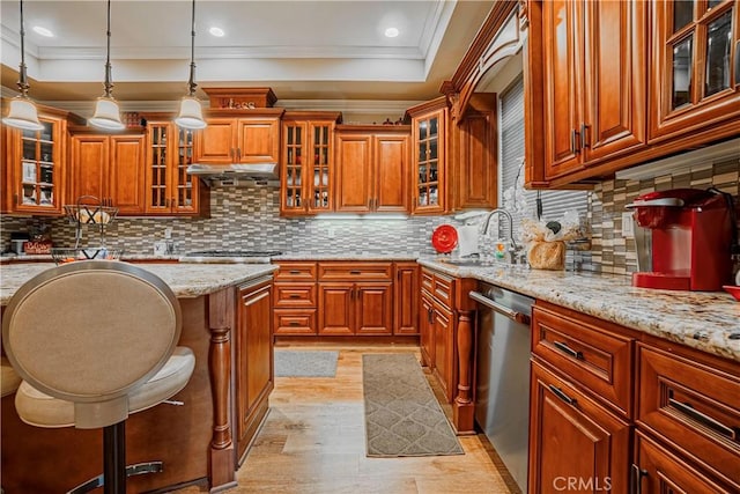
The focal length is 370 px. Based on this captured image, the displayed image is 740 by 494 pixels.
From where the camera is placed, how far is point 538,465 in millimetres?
1232

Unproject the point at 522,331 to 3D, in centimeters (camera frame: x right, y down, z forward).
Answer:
(59, 33, 143)

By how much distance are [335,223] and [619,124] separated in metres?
3.39

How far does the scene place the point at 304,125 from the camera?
13.5ft

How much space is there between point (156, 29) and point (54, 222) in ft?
8.95

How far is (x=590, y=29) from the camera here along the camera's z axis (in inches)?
56.9

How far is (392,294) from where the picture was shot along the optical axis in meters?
3.83

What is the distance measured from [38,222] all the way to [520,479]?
5.60 meters

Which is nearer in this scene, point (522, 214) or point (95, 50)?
point (522, 214)

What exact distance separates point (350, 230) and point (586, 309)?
358 centimetres

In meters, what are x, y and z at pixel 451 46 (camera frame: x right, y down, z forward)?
(0.72, -1.76, 3.24)

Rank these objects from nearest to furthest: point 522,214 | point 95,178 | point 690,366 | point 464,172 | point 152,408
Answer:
point 690,366 → point 152,408 → point 522,214 → point 464,172 → point 95,178

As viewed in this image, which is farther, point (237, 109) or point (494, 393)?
point (237, 109)

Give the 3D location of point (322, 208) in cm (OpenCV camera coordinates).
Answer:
(-54, -43, 413)

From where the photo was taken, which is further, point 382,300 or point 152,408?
point 382,300

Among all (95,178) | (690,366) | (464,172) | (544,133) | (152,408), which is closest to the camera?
(690,366)

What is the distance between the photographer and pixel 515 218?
3.01 meters

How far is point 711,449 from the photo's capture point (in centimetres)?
63

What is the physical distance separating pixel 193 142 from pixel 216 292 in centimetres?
315

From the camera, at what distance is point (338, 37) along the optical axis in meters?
3.65

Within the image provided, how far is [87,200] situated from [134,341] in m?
4.13

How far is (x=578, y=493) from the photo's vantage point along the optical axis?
101 centimetres

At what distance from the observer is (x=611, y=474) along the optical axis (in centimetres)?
88
